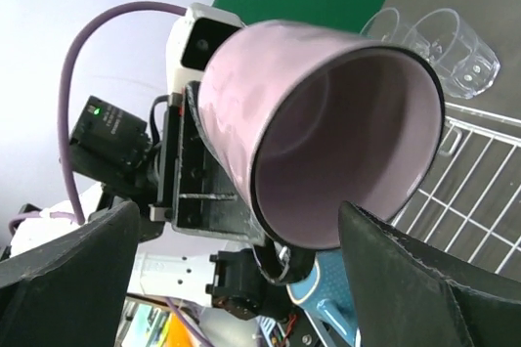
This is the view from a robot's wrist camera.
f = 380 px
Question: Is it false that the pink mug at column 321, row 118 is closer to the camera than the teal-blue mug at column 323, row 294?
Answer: no

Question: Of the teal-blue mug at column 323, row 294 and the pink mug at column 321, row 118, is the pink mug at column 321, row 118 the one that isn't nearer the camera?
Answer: no

